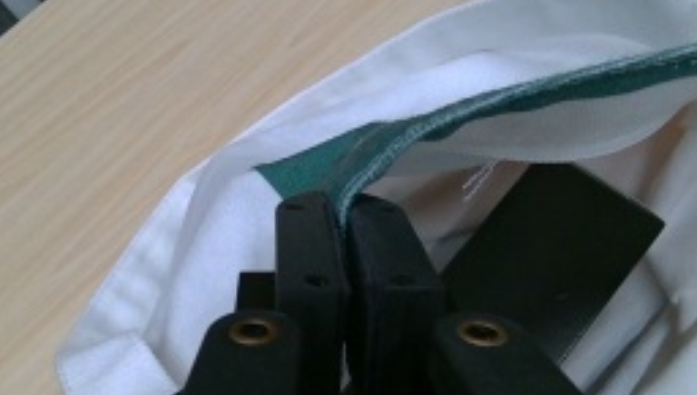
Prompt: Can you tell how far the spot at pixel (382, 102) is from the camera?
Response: Approx. 9.8 inches.

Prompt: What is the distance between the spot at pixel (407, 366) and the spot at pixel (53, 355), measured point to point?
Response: Approx. 9.7 inches.

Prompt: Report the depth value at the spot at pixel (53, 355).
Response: Approx. 10.7 inches.

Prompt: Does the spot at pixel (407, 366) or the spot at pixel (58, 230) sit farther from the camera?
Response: The spot at pixel (58, 230).

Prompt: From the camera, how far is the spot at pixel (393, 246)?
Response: Approx. 3.8 inches.

